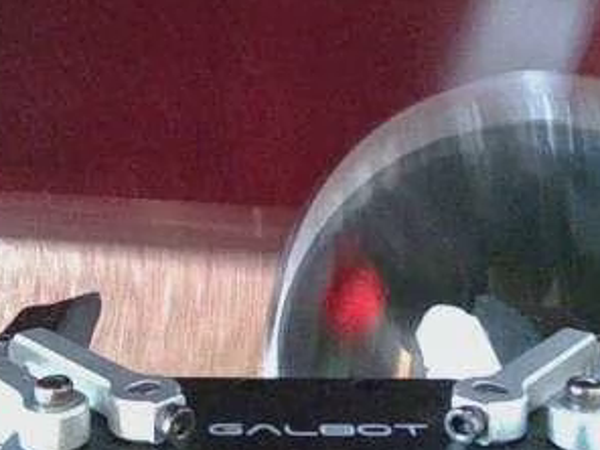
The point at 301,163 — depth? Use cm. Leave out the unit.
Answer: 53
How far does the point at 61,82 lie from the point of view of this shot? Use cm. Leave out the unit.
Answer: 53
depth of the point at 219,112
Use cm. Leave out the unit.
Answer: 54
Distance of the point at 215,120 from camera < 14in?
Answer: No.
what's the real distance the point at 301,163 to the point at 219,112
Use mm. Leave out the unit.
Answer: 67
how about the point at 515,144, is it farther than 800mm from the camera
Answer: No.
